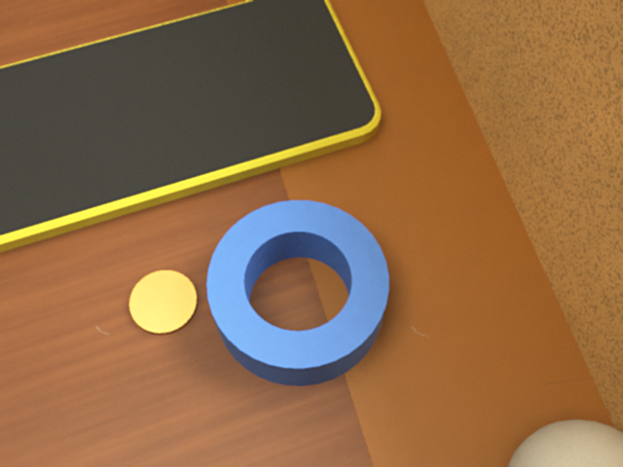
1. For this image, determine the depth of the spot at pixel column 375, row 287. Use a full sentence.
The range from the camera to the spot at pixel column 375, row 287 is 22.0 cm.
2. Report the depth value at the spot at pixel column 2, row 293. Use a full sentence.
From the lens, the spot at pixel column 2, row 293 is about 24.1 cm away.
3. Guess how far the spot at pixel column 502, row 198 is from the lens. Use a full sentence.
In camera coordinates, the spot at pixel column 502, row 198 has a depth of 25.5 cm.
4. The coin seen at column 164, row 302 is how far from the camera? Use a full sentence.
The depth of the coin seen at column 164, row 302 is 23.7 cm.
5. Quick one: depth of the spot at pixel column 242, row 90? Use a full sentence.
In this image, the depth of the spot at pixel column 242, row 90 is roughly 26.5 cm.
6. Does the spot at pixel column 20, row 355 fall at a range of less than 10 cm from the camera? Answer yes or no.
No.
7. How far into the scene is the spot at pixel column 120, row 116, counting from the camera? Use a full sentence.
Relative to the camera, the spot at pixel column 120, row 116 sits at a depth of 26.1 cm.
